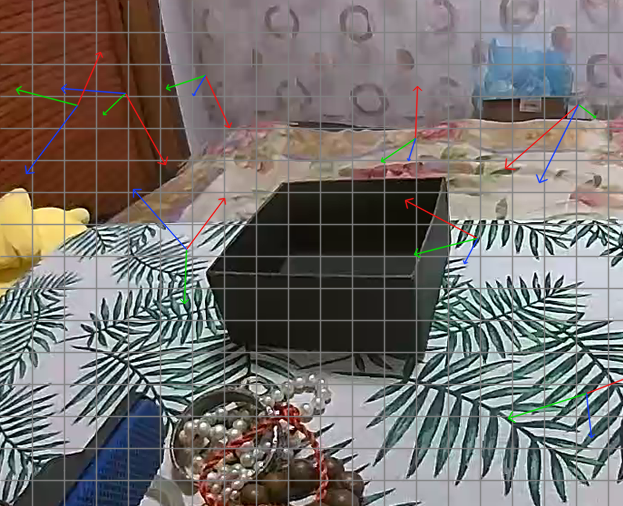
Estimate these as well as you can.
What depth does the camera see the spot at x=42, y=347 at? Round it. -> about 0.40m
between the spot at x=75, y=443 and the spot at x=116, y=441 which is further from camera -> the spot at x=75, y=443
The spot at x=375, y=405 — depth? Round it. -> about 0.29m
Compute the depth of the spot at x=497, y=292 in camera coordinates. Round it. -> about 0.35m
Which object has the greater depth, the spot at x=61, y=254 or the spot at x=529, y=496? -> the spot at x=61, y=254
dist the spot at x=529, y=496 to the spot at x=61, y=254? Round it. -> about 0.50m
